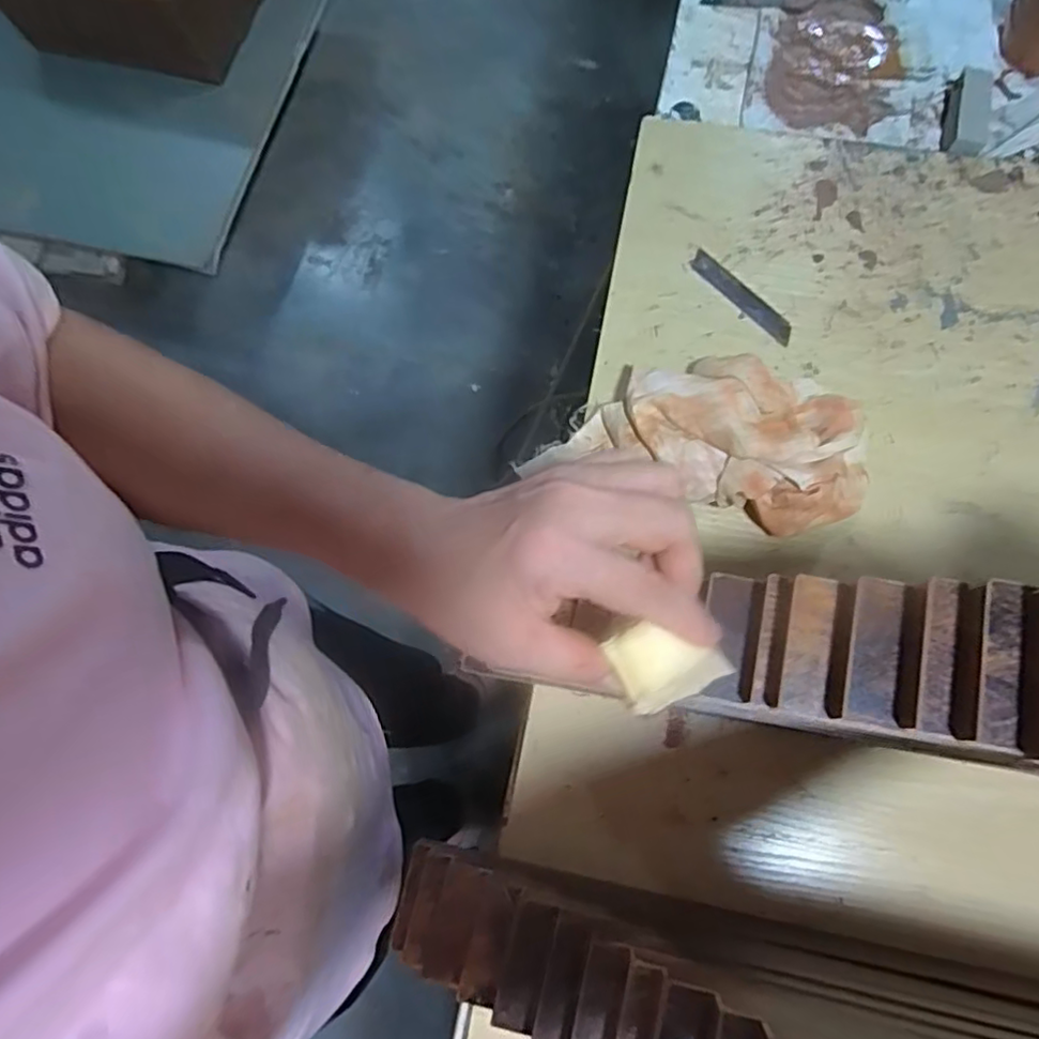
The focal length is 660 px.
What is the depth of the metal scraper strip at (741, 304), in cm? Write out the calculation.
Opposite edges: (691, 257), (790, 339)
Real span ≈ 9.6 cm
Span in pixels = √((790 - 691)² + (339 - 257)²) = 129 px
Depth = focal length × real span / span in pixels = 660 × 9.6 / 129 = 49.1 cm
